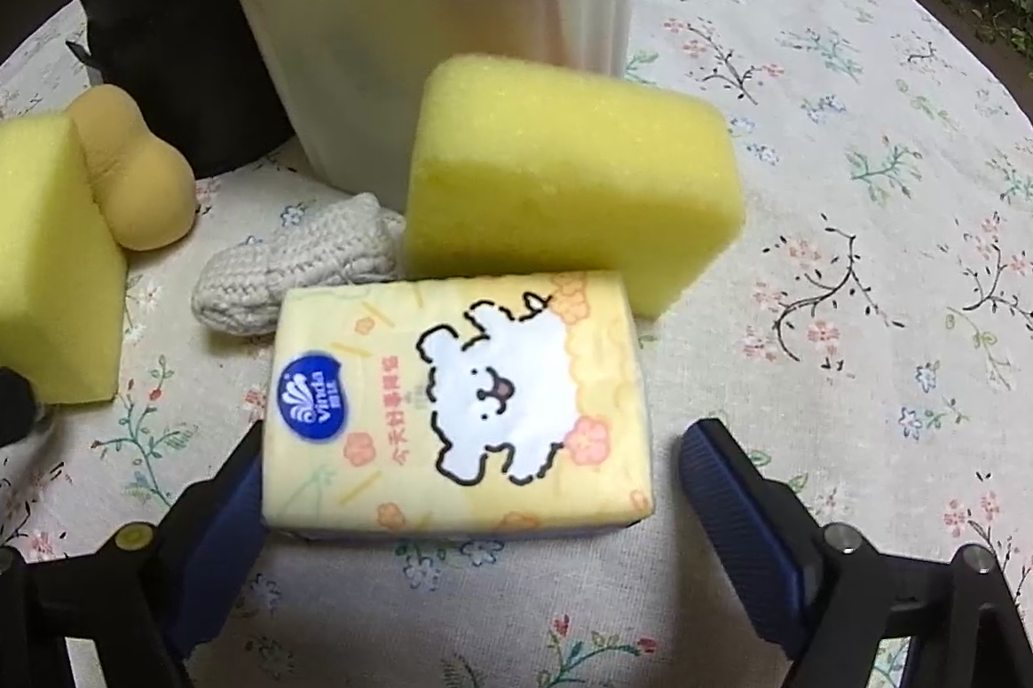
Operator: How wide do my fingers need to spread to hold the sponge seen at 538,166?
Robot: Around 3.9 centimetres
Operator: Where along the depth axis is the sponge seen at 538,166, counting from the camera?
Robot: Around 9.0 centimetres
